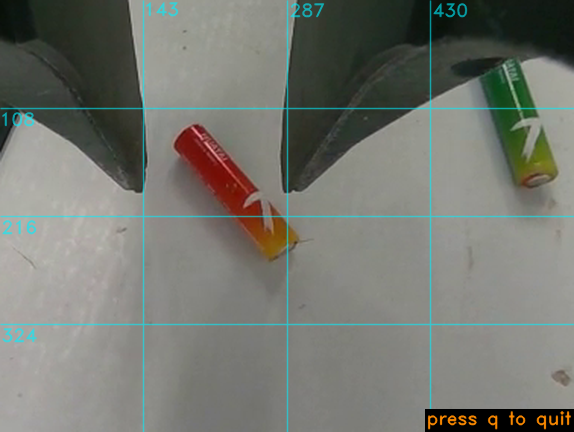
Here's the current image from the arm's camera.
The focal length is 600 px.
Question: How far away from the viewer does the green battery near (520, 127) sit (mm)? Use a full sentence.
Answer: In this image, the depth of the green battery near (520, 127) is roughly 172 mm.

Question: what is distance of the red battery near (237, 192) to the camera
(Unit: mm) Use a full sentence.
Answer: From the viewpoint of this photo, the red battery near (237, 192) is 156 mm away.

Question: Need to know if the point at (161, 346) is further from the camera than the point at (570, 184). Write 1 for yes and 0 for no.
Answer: 0

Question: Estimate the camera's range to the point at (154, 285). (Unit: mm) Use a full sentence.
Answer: The point at (154, 285) is at a depth of 154 mm.

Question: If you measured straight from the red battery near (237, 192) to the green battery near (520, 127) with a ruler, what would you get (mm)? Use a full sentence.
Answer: The direct distance between the red battery near (237, 192) and the green battery near (520, 127) works out to 80 mm.

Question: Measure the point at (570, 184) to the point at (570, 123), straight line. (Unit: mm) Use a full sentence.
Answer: The Euclidean distance from the point at (570, 184) to the point at (570, 123) measures 20 mm.

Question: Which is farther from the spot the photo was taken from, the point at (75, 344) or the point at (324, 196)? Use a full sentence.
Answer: Of the point at (75, 344) and the point at (324, 196), the one with the larger depth is the point at (324, 196).

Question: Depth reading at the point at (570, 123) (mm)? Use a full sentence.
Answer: In camera coordinates, the point at (570, 123) has a depth of 184 mm.

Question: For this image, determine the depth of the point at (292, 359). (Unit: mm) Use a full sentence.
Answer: Measured from the camera, the point at (292, 359) is 150 mm away.

